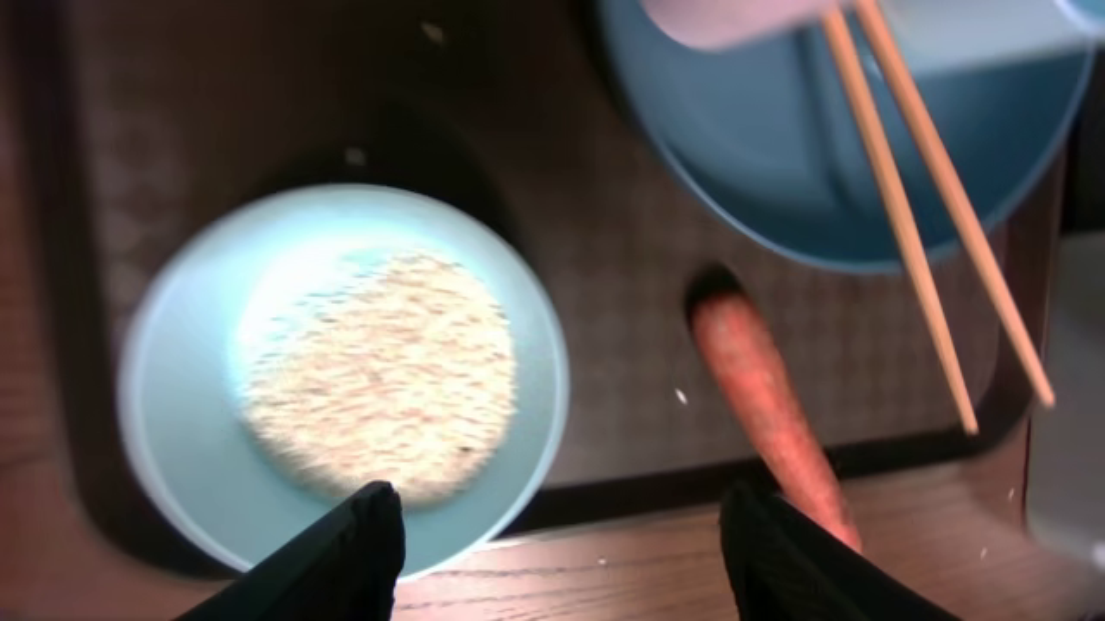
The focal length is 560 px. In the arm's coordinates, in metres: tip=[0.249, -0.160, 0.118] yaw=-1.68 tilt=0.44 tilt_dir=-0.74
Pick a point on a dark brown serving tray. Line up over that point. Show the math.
Dark brown serving tray: at (201, 106)
Spot straight below the gripper: (470, 374)
Gap right in the picture: about -0.085 m
Gap up in the picture: about 0.090 m
Picture right, in the arm's axes = (cos(yaw), sin(yaw)) = (cos(-1.68), sin(-1.68)) = (-0.109, -0.994)
Picture up, in the arm's axes = (-sin(yaw), cos(yaw)) = (0.994, -0.109)
Move = gap right * picture right + gap up * picture up = -0.085 * (-0.109, -0.994) + 0.090 * (0.994, -0.109) = (0.099, 0.075) m
Goal = tip + move = (0.249, -0.160) + (0.099, 0.075) = (0.348, -0.085) m
Length of the move = sqrt(0.099^2 + 0.075^2) = 0.124 m
Already lined up (within 0.02 m)? 0.124 >= 0.02, so no
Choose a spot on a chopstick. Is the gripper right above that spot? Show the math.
Chopstick: at (834, 25)
Spot straight below the gripper: (470, 374)
Gap right in the picture: about 0.128 m
Gap up in the picture: about 0.127 m
Picture right, in the arm's axes = (cos(yaw), sin(yaw)) = (cos(-1.68), sin(-1.68)) = (-0.109, -0.994)
Picture up, in the arm's axes = (-sin(yaw), cos(yaw)) = (0.994, -0.109)
Move = gap right * picture right + gap up * picture up = 0.128 * (-0.109, -0.994) + 0.127 * (0.994, -0.109) = (0.112, -0.141) m
Goal = tip + move = (0.249, -0.160) + (0.112, -0.141) = (0.361, -0.301) m
Length of the move = sqrt(0.112^2 + (-0.141)^2) = 0.180 m
Lined up (within 0.02 m)? 0.180 >= 0.02, so no
